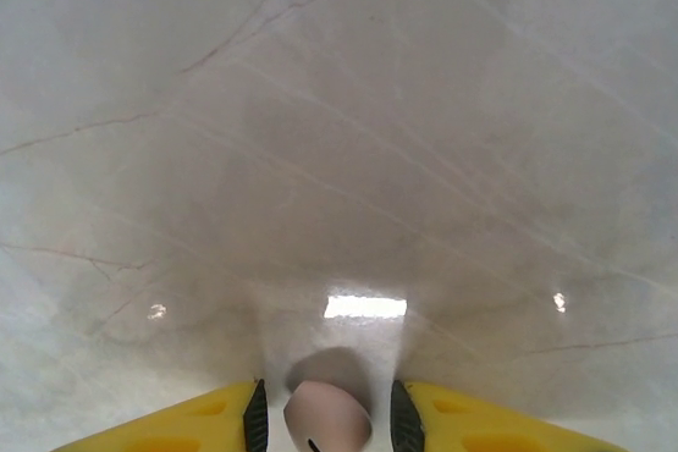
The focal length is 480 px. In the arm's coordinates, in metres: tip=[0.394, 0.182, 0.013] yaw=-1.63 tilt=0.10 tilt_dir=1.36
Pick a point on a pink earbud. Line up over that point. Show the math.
Pink earbud: at (329, 425)
Going straight down, the gripper lands at: (329, 406)
Offset right in the image ≈ 0.000 m
Offset up in the image ≈ 0.002 m
Image right, in the arm's axes = (cos(yaw), sin(yaw)) = (cos(-1.63), sin(-1.63)) = (-0.059, -0.998)
Image up, in the arm's axes = (-sin(yaw), cos(yaw)) = (0.998, -0.059)
Move = offset right · image right + offset up · image up = 0.000 · (-0.059, -0.998) + 0.002 · (0.998, -0.059) = (0.002, 0.000) m
Goal = tip + move = (0.394, 0.182) + (0.002, 0.000) = (0.396, 0.182) m
Distance to move = √(0.002² + 0.000²) = 0.002 m
Lined up before moving (within 0.02 m)? 0.002 < 0.02, so yes
